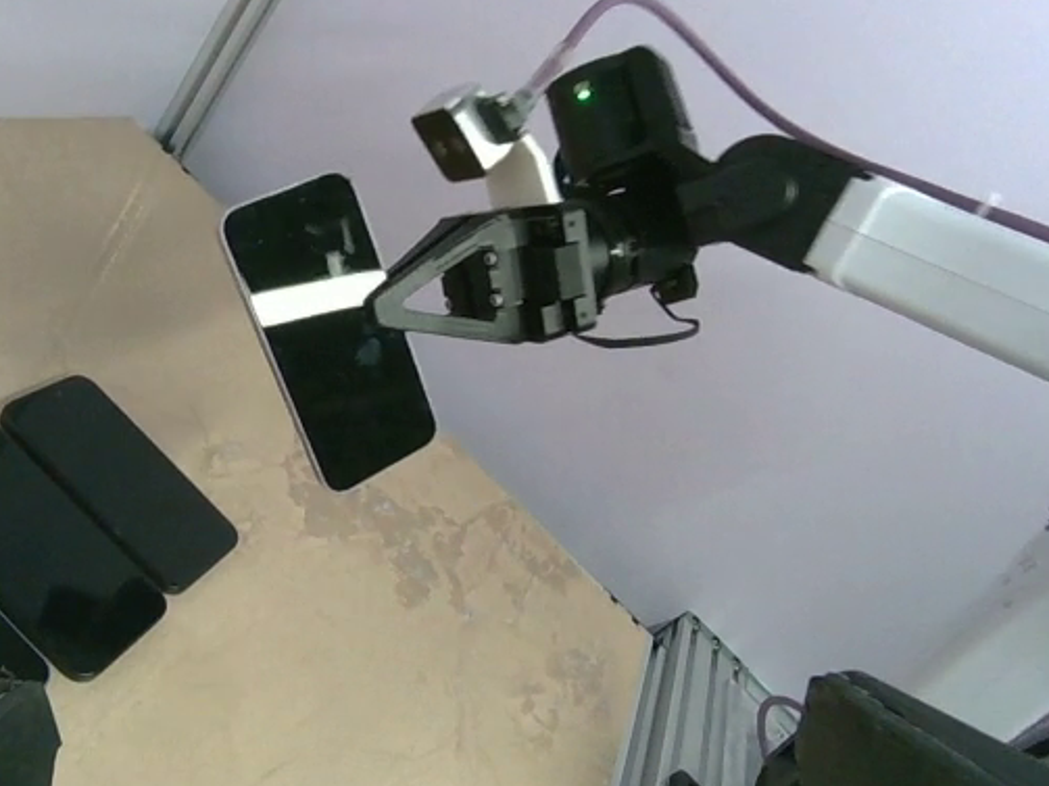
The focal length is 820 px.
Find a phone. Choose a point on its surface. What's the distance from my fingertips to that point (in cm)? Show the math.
Where the fingertips would meet: pixel (424, 722), depth ~ 9.5 cm
Phone: pixel (301, 253), depth ~ 37.6 cm
Ahead = object depth - fingertip depth = 37.6 - 9.5 = 28.1 cm
Right of the fingertips ~ -5.3 cm
Down from the fingertips ~ -11.7 cm
Distance = sqrt(ahead**2 + right**2 + down**2) = sqrt(28.1**2 + (-5.3)**2 + (-11.7)**2) = 30.9 cm
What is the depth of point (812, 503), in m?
0.751
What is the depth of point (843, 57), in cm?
62.8
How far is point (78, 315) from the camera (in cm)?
55.8
